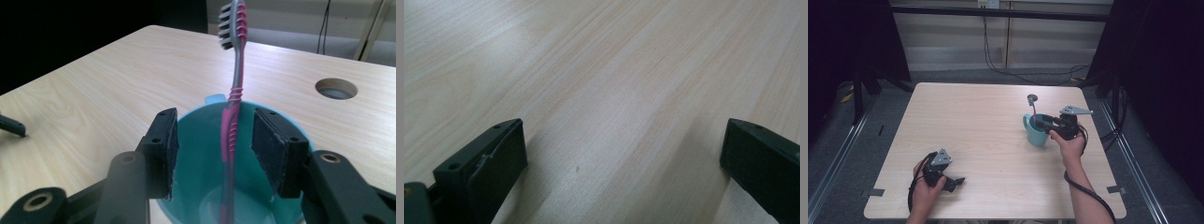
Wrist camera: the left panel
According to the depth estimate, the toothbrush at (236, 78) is 0.13 metres from the camera.
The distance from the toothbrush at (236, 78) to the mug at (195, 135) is 0.05 metres.
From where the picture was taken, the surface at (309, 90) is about 0.28 metres away.
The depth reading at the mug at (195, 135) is 0.15 metres.
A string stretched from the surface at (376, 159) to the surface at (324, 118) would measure 0.06 metres.
